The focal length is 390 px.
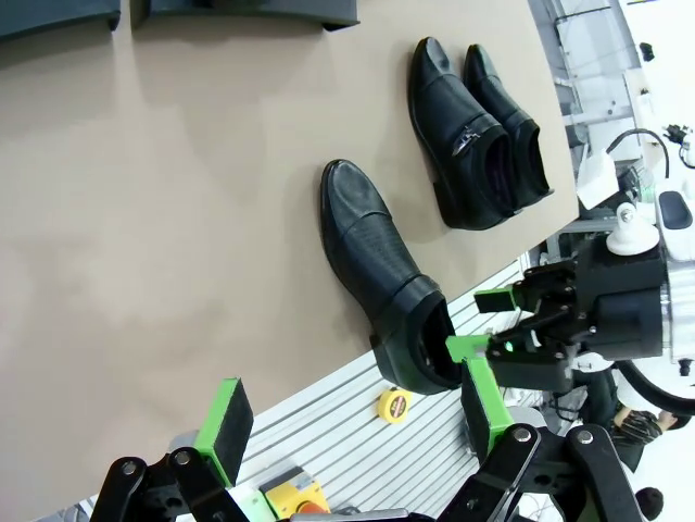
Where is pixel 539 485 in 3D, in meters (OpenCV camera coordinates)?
(0.052, 0.060, 0.088)

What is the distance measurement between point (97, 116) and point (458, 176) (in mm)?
404

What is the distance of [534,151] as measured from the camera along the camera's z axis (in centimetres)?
53.7

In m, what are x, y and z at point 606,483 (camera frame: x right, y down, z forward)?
(0.061, 0.051, 0.070)

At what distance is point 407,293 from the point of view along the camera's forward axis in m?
0.38

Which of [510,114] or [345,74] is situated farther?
[510,114]

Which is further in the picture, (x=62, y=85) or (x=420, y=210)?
(x=420, y=210)

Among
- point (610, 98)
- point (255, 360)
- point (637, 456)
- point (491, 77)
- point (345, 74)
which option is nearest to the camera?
point (255, 360)

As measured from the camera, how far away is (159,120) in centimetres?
29.9

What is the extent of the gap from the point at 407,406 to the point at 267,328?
38.6cm

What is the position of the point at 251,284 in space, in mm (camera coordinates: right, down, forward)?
(-92, 15, 360)

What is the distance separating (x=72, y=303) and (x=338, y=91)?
1.134 ft

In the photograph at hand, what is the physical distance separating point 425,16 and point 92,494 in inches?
28.44

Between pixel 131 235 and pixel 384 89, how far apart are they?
0.34 meters

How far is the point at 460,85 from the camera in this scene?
47.2 cm

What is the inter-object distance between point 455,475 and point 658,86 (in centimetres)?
360.1

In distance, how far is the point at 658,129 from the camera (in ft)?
5.96

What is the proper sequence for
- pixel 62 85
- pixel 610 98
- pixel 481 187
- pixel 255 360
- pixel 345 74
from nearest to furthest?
1. pixel 62 85
2. pixel 255 360
3. pixel 345 74
4. pixel 481 187
5. pixel 610 98

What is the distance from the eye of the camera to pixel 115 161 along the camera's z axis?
0.911 ft

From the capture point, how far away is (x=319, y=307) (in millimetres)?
408

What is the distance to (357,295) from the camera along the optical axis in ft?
1.33

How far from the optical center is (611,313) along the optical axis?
22.3 centimetres

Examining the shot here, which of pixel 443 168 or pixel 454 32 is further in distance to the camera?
pixel 454 32
